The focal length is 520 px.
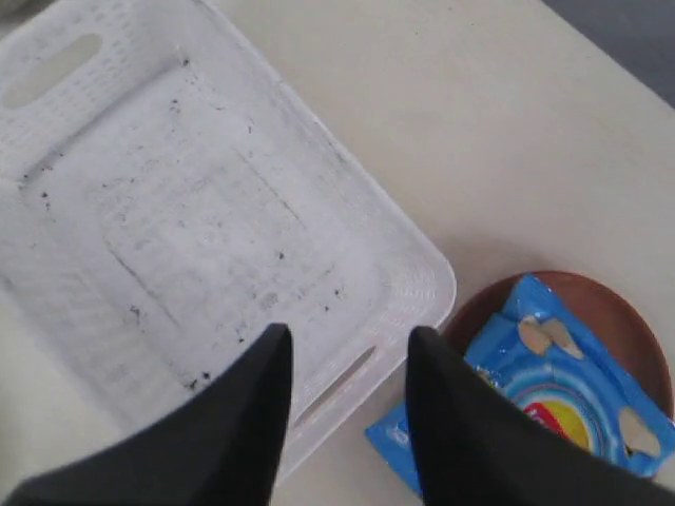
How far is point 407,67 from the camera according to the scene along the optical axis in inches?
13.20

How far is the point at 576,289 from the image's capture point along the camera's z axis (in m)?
0.313

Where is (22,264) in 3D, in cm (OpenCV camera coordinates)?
(-15.3, 1.5, 25.6)

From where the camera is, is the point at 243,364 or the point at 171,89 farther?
the point at 171,89

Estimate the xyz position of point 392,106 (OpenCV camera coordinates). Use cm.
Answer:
(3.6, -8.0, 33.1)

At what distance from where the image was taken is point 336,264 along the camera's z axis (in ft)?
1.020

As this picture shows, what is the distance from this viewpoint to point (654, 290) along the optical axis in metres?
0.338

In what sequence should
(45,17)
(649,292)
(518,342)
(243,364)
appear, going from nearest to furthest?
1. (243,364)
2. (45,17)
3. (518,342)
4. (649,292)

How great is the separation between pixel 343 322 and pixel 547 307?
114 mm

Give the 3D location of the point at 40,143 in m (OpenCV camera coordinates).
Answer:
(-0.161, -0.049, 0.287)

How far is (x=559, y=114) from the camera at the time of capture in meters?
0.343

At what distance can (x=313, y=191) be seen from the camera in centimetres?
31.2

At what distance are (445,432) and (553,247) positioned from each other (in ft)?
0.922

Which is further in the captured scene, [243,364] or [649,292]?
[649,292]

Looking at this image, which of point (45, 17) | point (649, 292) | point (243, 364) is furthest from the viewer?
point (649, 292)

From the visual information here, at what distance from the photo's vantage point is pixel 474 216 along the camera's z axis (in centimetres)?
32.8

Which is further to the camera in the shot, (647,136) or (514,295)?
(647,136)

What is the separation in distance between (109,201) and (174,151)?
1.84 inches

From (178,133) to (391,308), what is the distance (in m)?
0.164

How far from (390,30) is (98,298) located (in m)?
0.241

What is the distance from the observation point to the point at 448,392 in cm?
8.6

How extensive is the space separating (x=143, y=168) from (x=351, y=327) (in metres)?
0.153

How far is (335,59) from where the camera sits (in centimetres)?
33.0
